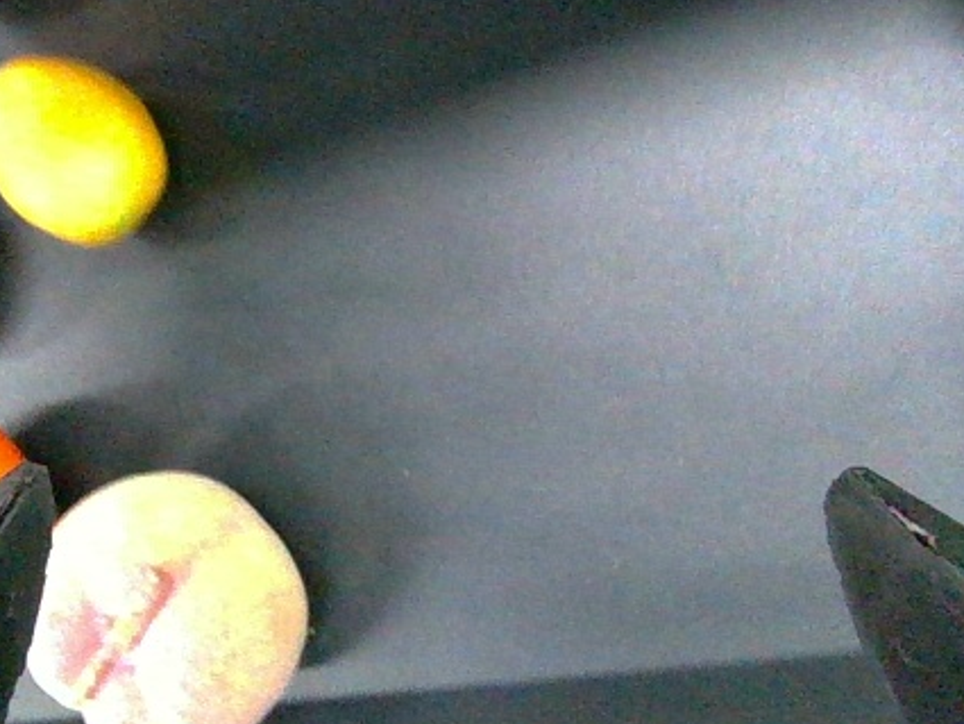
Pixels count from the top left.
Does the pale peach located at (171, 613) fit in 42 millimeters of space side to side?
no

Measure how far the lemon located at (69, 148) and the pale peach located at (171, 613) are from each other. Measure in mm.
151 millimeters

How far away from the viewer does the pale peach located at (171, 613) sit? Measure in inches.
9.6 inches

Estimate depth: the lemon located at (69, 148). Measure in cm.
29.7 centimeters

